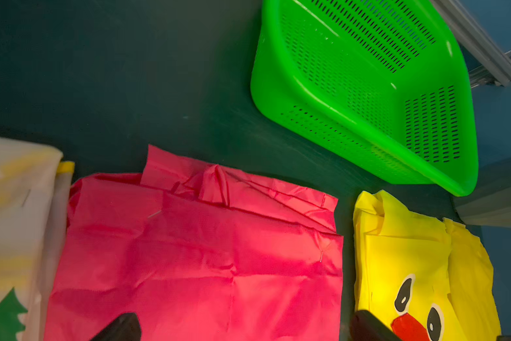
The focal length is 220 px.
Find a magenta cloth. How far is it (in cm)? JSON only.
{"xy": [206, 247], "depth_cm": 18.6}
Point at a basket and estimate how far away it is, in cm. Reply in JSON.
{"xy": [360, 76], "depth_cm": 36.0}
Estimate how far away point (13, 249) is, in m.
0.136
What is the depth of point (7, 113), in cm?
16.7
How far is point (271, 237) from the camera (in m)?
0.215
